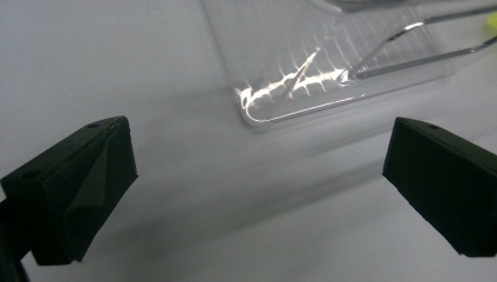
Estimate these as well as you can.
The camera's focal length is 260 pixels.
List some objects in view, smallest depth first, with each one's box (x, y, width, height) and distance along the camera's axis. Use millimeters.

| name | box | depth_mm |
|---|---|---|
| clear plastic tray | [203, 0, 294, 126] | 145 |
| metal tongs | [341, 6, 156, 74] | 154 |

